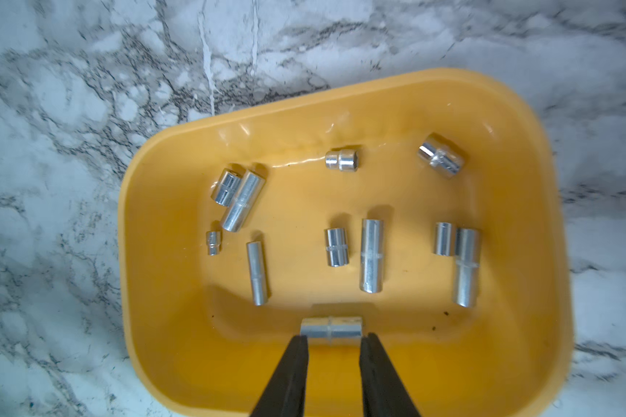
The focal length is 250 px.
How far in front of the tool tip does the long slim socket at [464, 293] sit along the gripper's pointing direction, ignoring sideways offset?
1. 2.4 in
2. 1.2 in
1

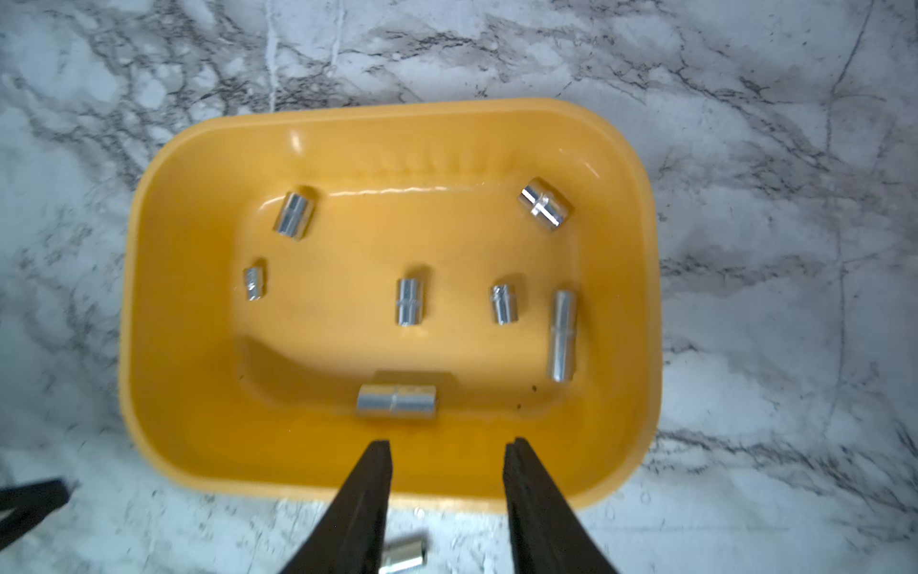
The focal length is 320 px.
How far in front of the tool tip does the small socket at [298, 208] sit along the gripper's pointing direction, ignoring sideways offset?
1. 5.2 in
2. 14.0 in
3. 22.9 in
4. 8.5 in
1

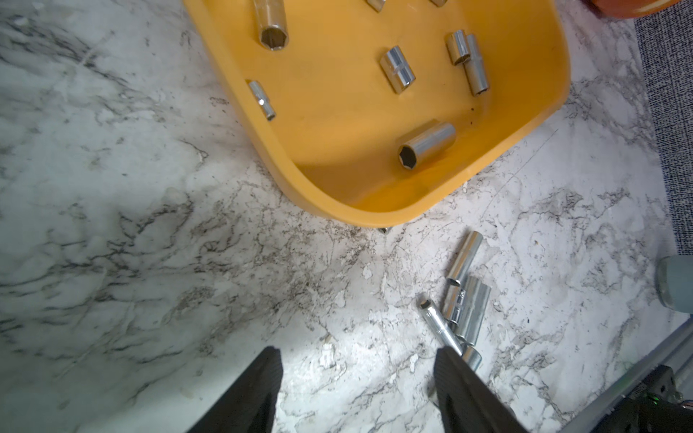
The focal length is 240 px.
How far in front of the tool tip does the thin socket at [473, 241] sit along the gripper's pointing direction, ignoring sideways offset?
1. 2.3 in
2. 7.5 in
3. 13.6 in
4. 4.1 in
4

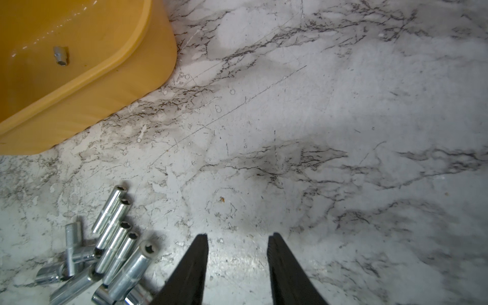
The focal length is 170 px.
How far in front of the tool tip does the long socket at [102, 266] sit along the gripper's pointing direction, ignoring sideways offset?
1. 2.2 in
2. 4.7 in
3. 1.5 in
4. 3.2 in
3

